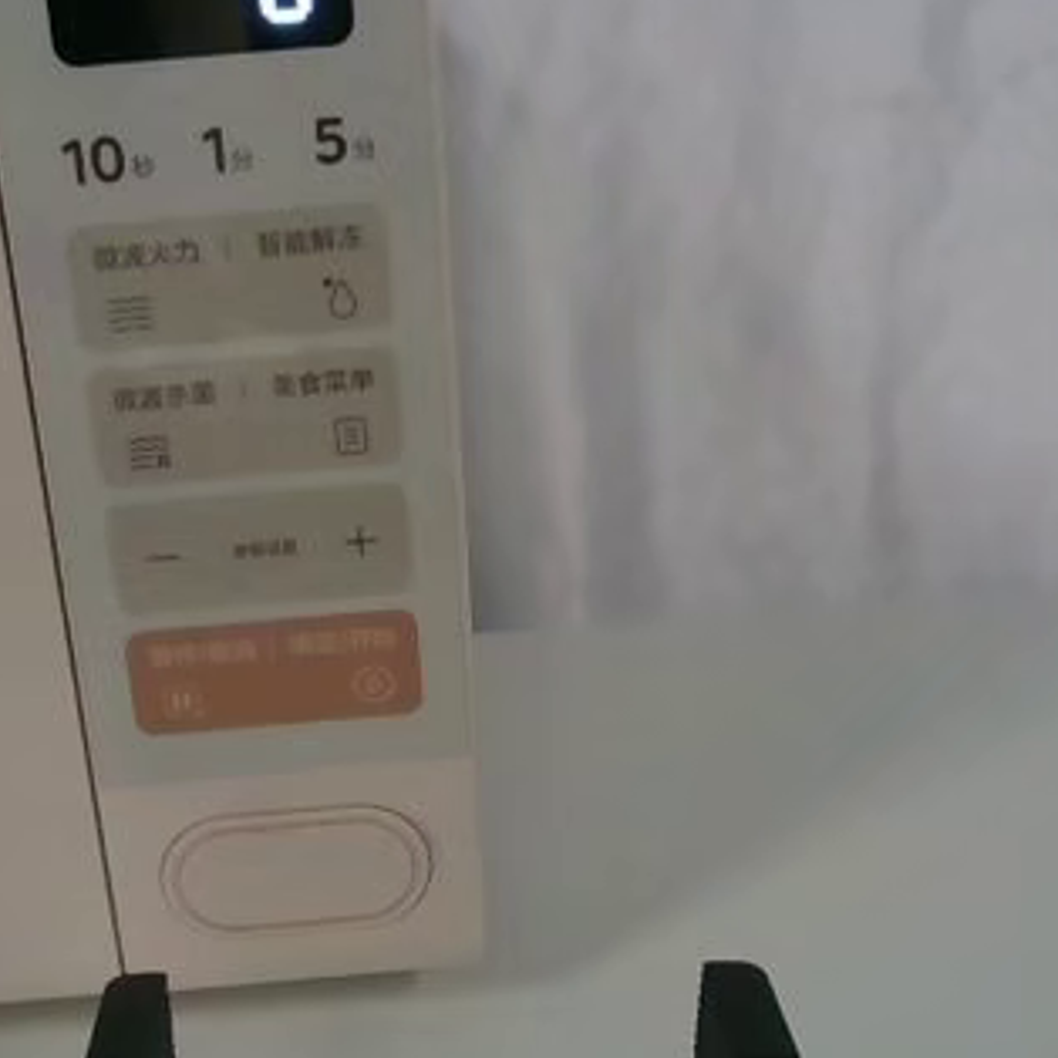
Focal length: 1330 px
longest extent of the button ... 6 centimeters
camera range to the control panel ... 25 centimeters
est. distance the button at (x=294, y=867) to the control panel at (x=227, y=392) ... 10 centimeters
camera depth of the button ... 28 centimeters
